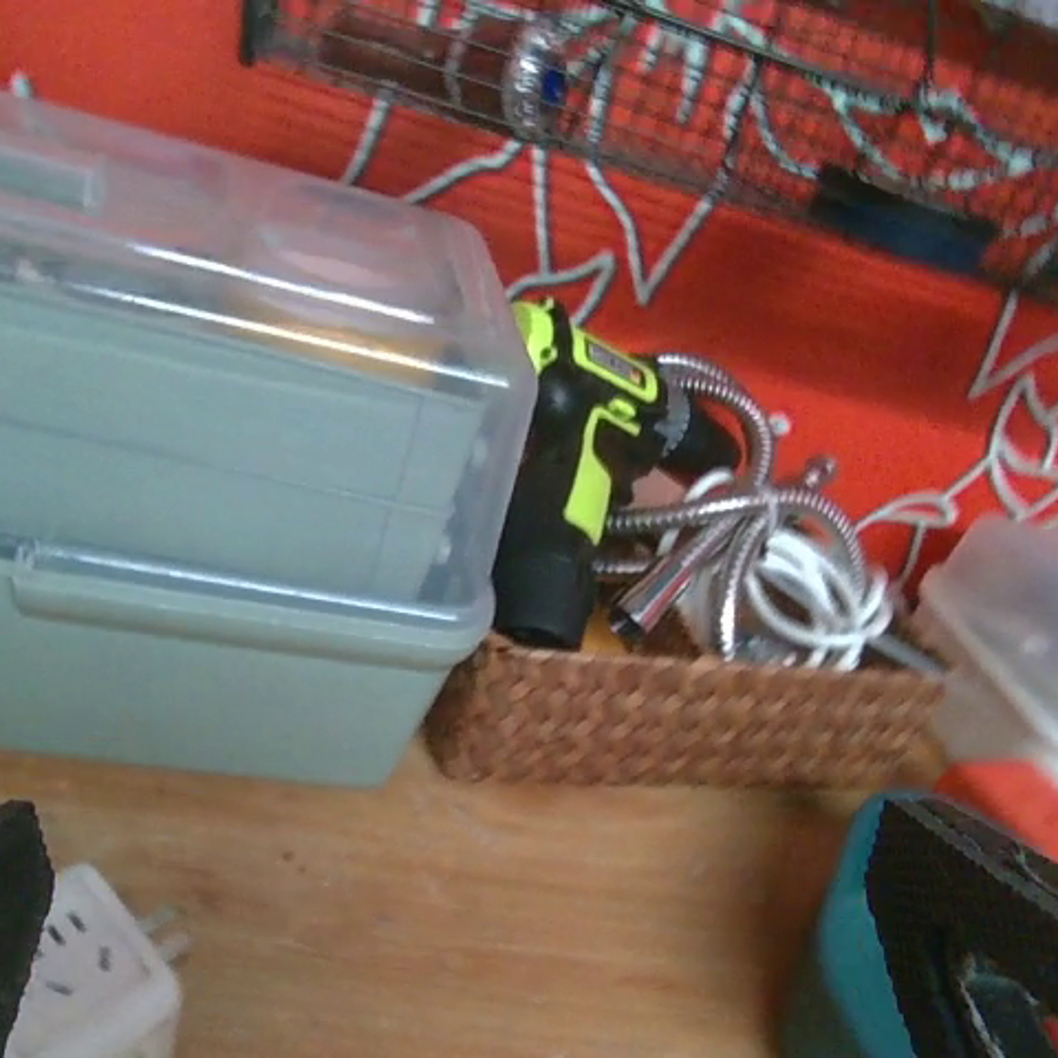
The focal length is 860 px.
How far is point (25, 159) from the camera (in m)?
0.297
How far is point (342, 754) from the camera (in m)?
0.361
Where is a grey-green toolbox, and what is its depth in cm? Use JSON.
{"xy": [128, 428], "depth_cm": 27.3}
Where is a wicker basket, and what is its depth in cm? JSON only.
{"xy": [519, 715], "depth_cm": 38.2}
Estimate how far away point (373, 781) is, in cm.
37.7
